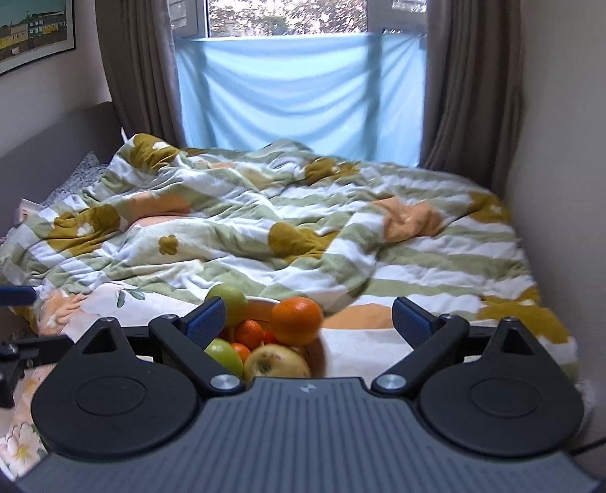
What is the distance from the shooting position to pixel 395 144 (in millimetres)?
1356

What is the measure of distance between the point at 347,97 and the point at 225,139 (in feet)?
2.360

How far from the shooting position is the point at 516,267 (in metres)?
0.619

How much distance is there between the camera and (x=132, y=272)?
2.227 ft

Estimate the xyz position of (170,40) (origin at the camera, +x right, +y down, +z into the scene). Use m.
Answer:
(-0.673, -0.951, 1.030)

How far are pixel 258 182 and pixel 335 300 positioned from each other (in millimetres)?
577

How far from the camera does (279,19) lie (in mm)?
1089

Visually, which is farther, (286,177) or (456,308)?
(286,177)

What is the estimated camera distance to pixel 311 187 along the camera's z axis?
103.1 cm

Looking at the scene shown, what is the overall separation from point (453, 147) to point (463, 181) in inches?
6.87

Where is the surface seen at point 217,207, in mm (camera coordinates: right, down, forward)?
(-292, -84, 889)

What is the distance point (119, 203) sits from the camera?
843mm

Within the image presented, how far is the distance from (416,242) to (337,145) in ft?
2.678

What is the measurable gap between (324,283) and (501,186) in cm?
103.9

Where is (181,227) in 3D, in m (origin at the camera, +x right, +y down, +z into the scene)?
(-0.361, -0.016, 0.760)

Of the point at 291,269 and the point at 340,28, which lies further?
the point at 340,28

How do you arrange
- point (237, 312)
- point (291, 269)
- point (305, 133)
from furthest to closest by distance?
point (305, 133), point (291, 269), point (237, 312)

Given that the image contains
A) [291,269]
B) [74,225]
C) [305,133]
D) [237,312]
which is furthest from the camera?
[305,133]

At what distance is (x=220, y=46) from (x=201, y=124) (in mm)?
472

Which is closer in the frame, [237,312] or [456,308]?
[237,312]

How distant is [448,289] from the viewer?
1.911ft

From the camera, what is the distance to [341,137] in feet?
4.537

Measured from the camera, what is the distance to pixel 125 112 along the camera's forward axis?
1276mm
